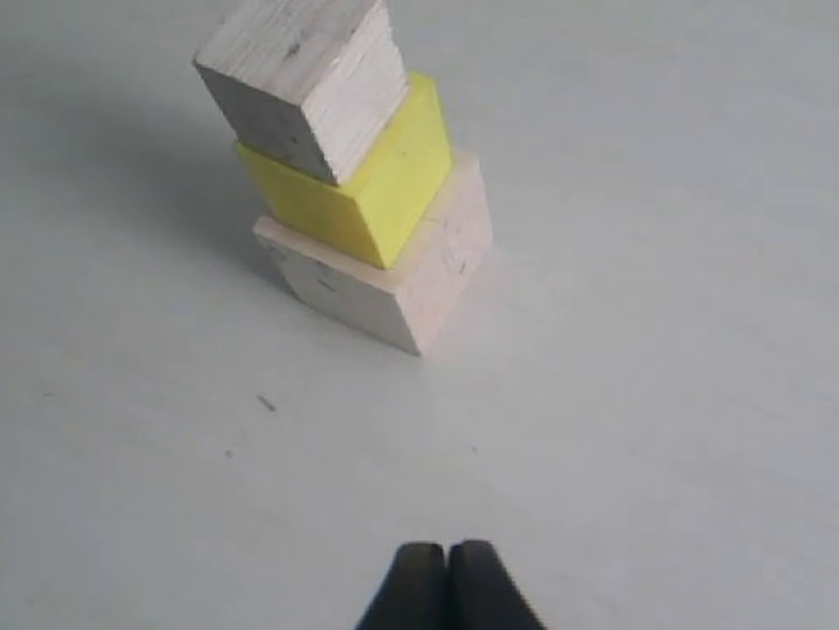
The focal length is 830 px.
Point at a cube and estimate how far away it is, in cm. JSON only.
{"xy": [306, 75], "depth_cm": 27.9}
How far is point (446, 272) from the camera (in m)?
0.413
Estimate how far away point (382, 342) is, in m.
0.446
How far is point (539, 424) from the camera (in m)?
0.415
